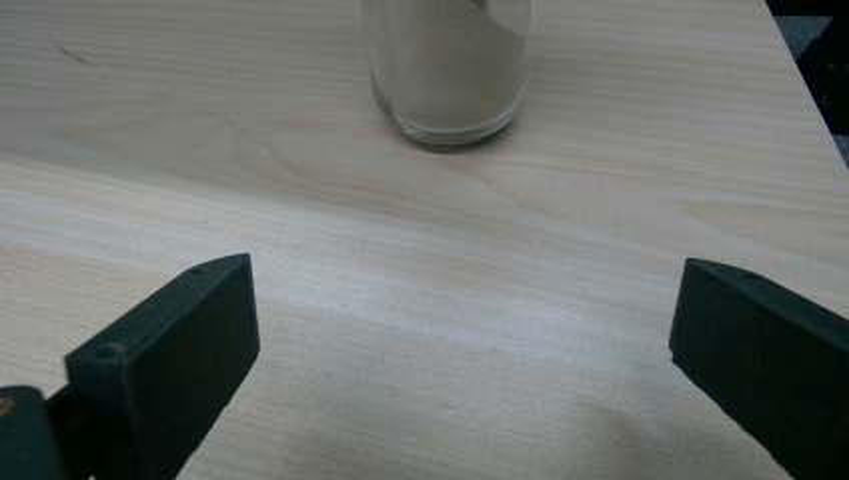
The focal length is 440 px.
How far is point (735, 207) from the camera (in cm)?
19.2
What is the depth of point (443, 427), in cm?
14.4
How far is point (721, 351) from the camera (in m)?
0.083
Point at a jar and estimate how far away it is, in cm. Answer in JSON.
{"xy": [447, 69], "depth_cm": 19.0}
